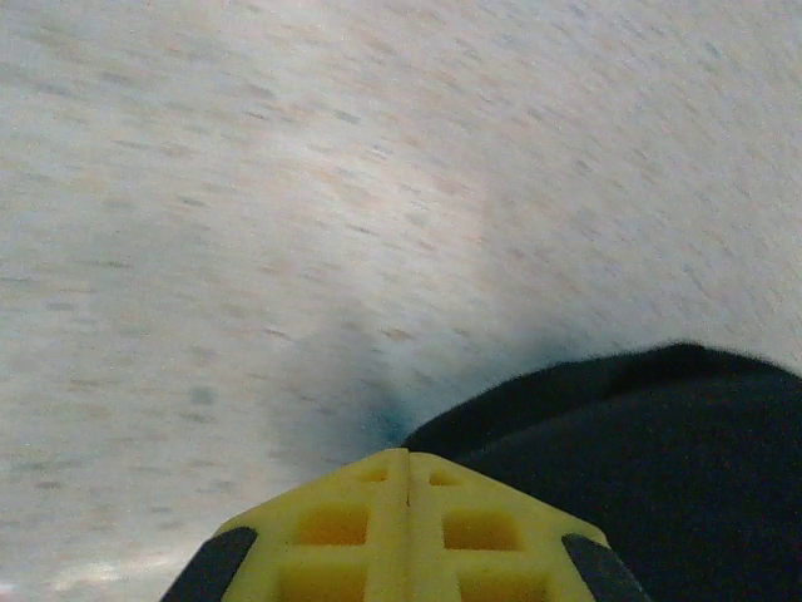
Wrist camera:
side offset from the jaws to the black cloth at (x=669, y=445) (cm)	right: 6.3
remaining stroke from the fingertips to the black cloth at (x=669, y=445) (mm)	22
